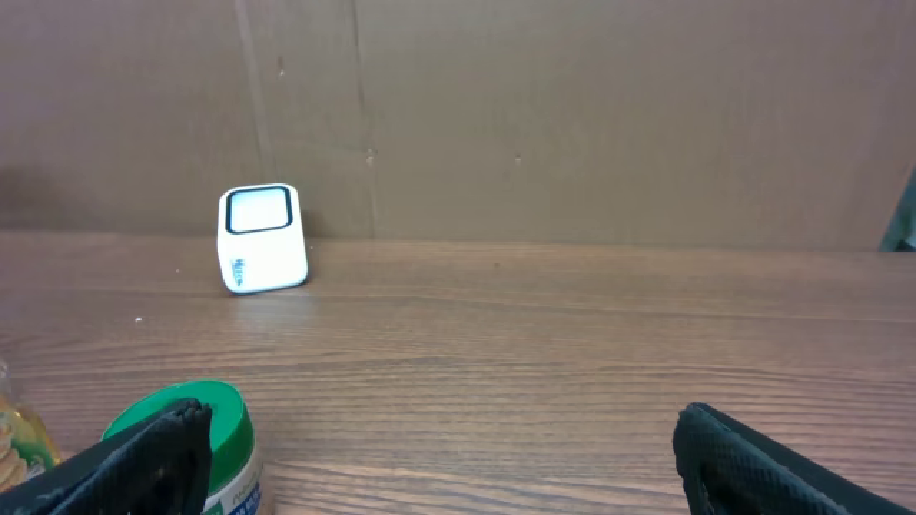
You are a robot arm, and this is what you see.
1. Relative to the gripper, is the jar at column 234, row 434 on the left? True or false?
True.
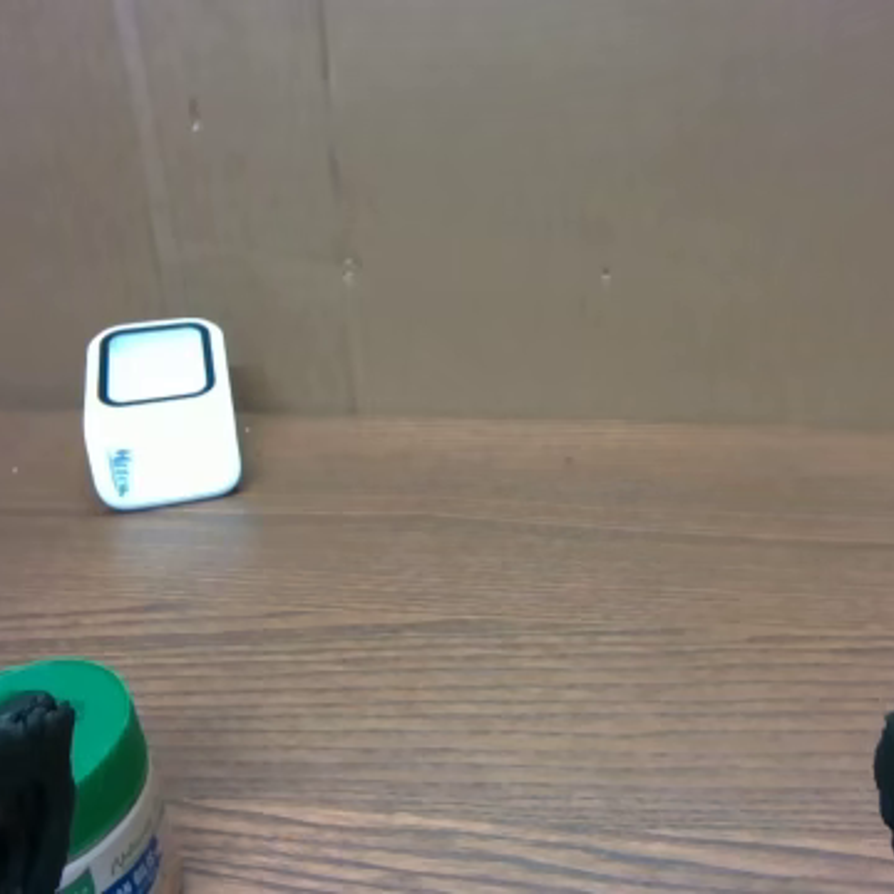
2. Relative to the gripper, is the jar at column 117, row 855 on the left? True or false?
True.
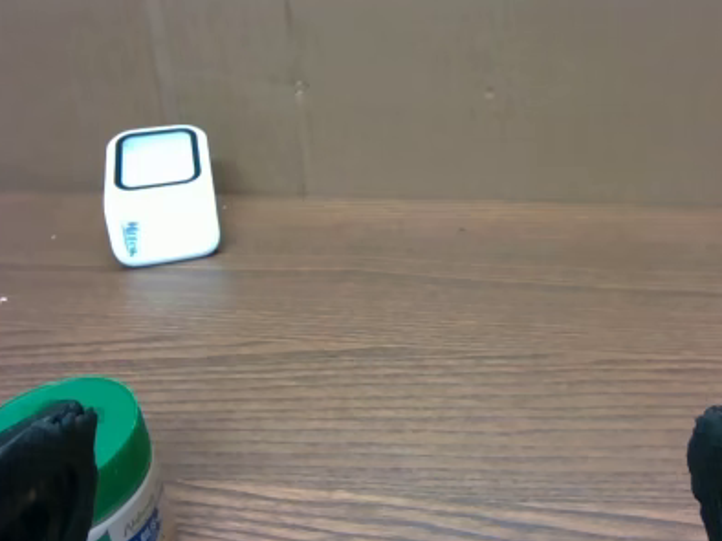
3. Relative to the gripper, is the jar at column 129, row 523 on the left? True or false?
True.
